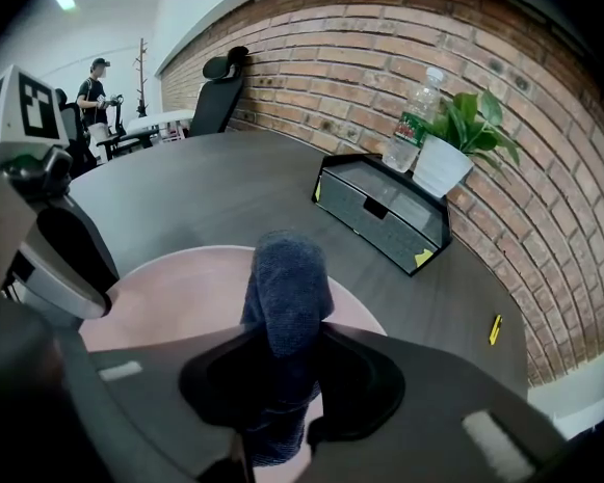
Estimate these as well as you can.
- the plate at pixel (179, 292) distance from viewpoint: 4.3 inches
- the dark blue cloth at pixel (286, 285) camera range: 3.6 inches
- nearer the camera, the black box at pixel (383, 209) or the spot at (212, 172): the black box at pixel (383, 209)
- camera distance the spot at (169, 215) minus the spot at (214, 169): -4.2 inches
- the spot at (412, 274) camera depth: 7.8 inches
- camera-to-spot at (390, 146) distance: 11.3 inches
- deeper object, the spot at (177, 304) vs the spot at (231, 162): the spot at (231, 162)
